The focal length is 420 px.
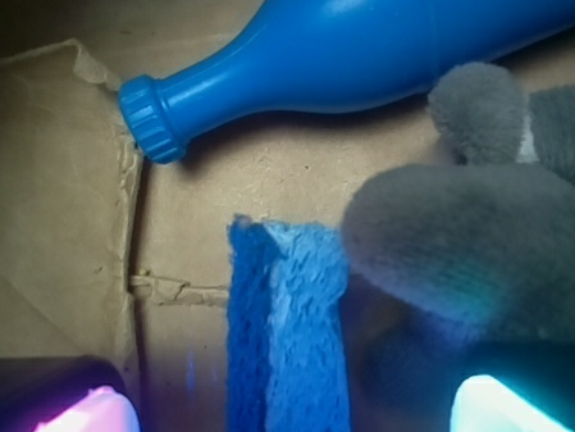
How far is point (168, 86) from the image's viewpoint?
82 mm

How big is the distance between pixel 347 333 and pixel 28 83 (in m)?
0.097

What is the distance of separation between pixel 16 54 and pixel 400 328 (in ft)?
0.368

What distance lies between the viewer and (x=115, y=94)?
99 millimetres

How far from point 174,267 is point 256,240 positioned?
0.122 feet

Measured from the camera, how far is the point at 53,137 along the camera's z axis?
9.9 cm

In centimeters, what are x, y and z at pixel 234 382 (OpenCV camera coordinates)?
(-0.9, 2.7, 6.8)

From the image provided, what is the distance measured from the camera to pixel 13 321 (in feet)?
0.317

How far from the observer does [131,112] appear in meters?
0.080

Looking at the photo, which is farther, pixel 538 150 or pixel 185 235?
pixel 185 235

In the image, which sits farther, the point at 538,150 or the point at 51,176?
the point at 51,176

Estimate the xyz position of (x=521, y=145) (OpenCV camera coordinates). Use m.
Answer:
(0.036, -0.011, 0.064)

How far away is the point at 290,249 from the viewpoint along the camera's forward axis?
6.6 centimetres

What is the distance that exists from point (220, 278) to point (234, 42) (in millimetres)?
50

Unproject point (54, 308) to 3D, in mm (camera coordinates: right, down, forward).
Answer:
(-55, 22, 96)

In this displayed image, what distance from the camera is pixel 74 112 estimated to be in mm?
99

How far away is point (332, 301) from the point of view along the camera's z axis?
68 mm

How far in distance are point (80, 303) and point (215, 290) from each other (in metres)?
0.033

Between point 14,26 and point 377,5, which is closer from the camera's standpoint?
point 377,5

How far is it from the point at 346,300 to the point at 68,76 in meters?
0.085

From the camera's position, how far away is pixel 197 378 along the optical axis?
3.71 inches
